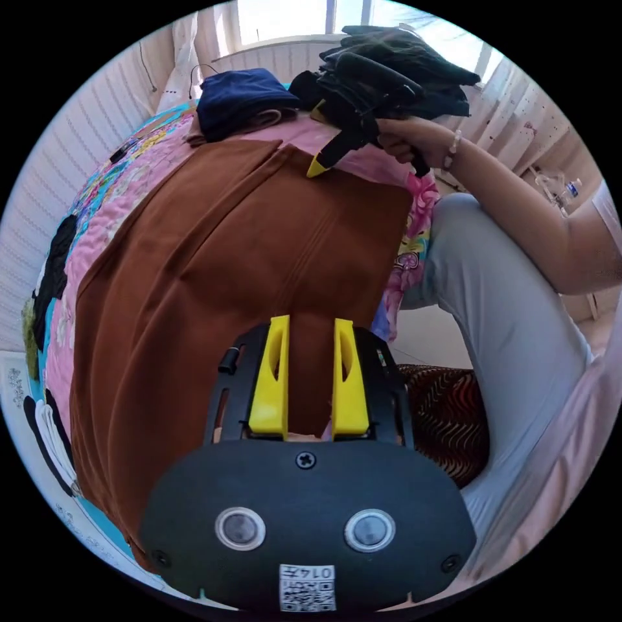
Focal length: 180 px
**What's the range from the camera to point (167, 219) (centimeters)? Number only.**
21.7

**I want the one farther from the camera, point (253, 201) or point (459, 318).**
point (459, 318)

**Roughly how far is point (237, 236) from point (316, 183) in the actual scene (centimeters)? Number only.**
13.3

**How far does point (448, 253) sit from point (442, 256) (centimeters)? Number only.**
1.1

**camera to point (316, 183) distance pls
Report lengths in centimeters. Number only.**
21.3

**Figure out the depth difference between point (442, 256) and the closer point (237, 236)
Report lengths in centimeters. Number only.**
5.8

